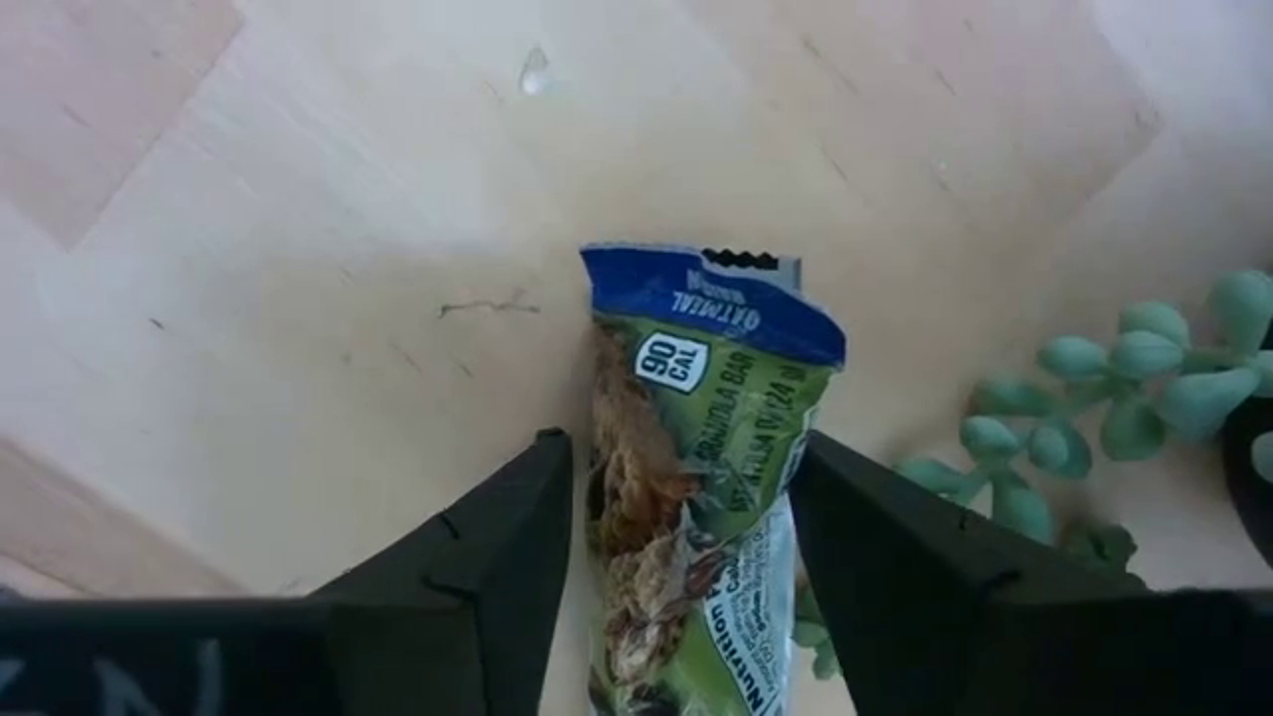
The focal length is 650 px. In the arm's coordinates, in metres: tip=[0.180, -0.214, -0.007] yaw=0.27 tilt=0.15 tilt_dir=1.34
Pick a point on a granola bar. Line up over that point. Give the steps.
Granola bar: at (695, 458)
Where the gripper would land: (696, 466)
Error right in the image: about -0.003 m
Error up in the image: about 0.009 m
Image right, in the arm's axes = (cos(yaw), sin(yaw)) = (cos(0.27), sin(0.27)) = (0.964, 0.267)
Image up, in the arm's axes = (-sin(yaw), cos(yaw)) = (-0.267, 0.964)
Move = error right * image right + error up * image up = -0.003 * (0.964, 0.267) + 0.009 * (-0.267, 0.964) = (-0.005, 0.008) m
New position = tip + move = (0.180, -0.214) + (-0.005, 0.008) = (0.175, -0.206) m
Distance to move = sqrt((-0.005)^2 + 0.008^2) = 0.009 m
Lined up before moving (within 0.02 m)? 0.009 < 0.02, so yes
